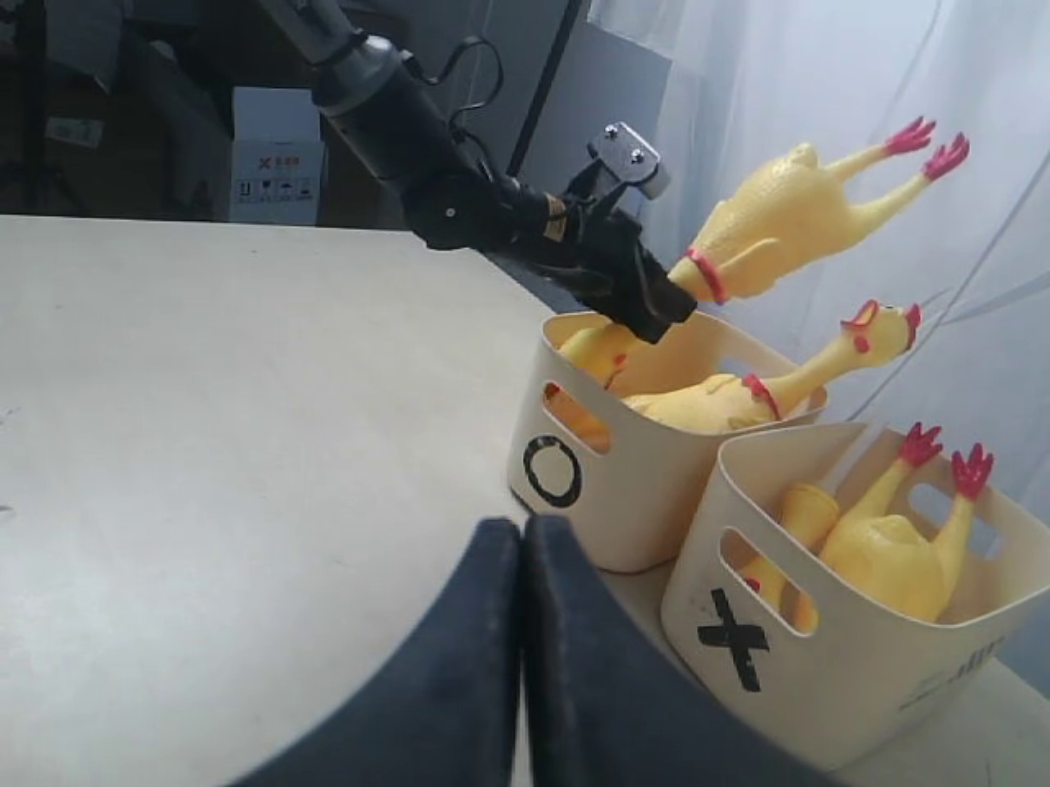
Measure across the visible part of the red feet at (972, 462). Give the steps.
Physical span ≈ 4.3 cm
Endpoints: (959, 493), (980, 445)
Span in pixels = √((980 - 959)² + (493 - 445)²) = 52 px
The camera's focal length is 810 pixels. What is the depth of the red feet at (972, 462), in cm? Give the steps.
Depth = focal length × physical span / span in pixels = 810 × 4.3 / 52 = 67.0 cm
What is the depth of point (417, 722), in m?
0.068
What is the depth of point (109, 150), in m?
2.005
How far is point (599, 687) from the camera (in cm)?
7.4
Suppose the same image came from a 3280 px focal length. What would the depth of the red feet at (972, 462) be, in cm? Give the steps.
Depth = focal length × physical span / span in pixels = 3280 × 4.3 / 52 = 271.2 cm
